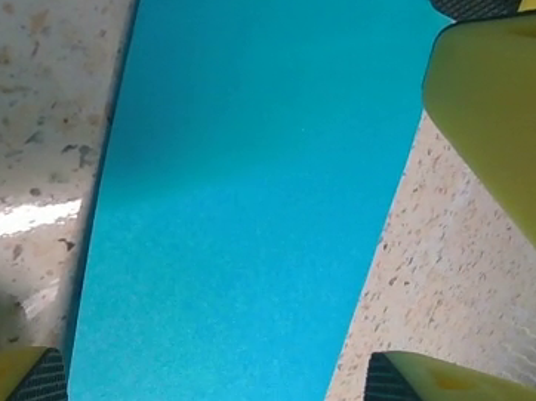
Query: the blue paper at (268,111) less than 0.02 m from the end effector fingertips
Result: No
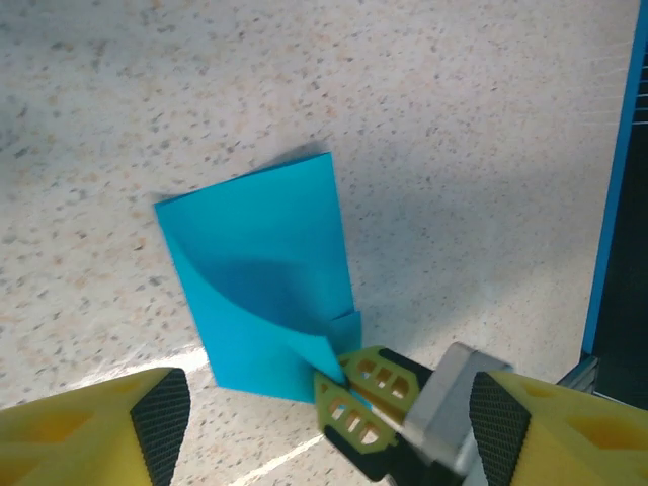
Query: the paper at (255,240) less than 0.06 m from the end effector fingertips
Result: No
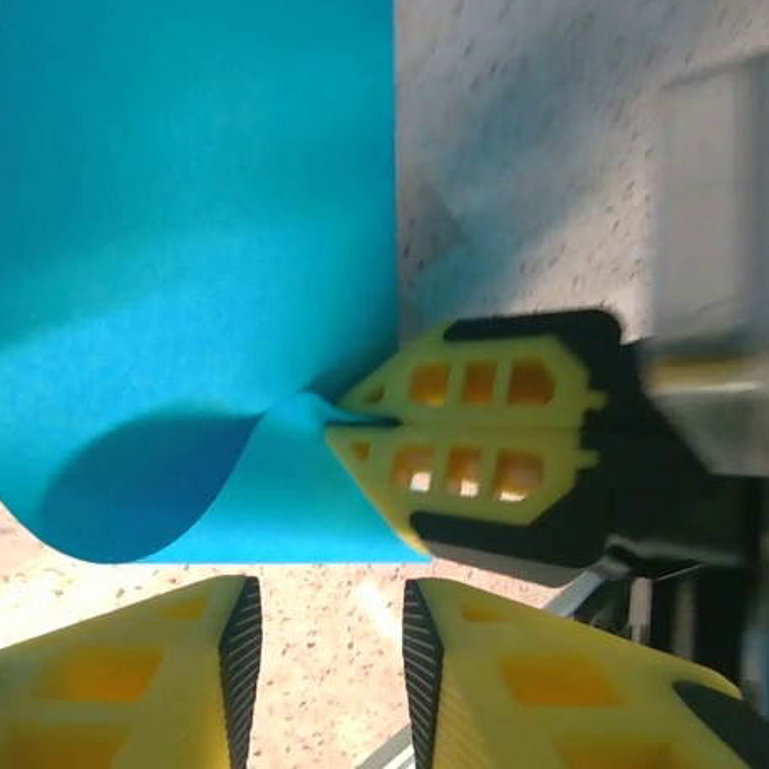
Query: the blue paper at (98,190) less than 0.04 m from the end effector fingertips
Result: No
